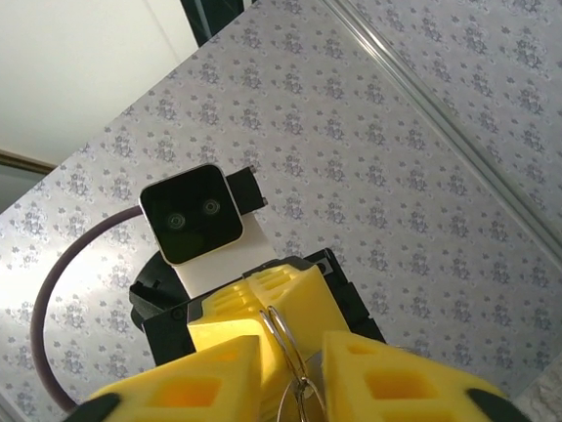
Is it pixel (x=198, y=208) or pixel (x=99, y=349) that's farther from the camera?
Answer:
pixel (x=99, y=349)
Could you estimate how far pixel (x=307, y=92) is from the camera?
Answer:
31.4 inches
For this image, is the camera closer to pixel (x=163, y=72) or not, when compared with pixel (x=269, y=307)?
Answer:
no
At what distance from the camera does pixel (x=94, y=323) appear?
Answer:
29.7 inches
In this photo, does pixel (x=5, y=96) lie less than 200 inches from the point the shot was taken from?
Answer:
yes
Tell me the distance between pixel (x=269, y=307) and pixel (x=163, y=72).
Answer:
124.8 inches
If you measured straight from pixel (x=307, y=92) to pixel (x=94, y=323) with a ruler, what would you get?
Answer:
25.0 inches
